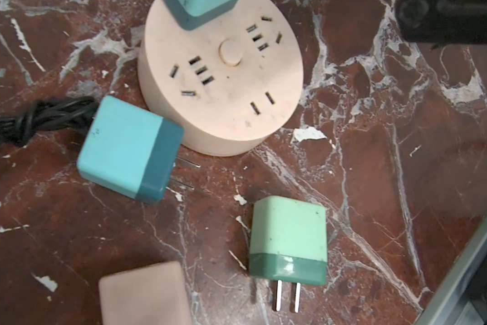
<question>Ignore everything else; how wide is the square blue power strip located at [127, 158] in millimetres?</question>
<answer>About 44 mm</answer>
<question>What distance separates the square blue power strip located at [127, 158] from the camera in millimetres?</question>
<answer>About 152 mm</answer>
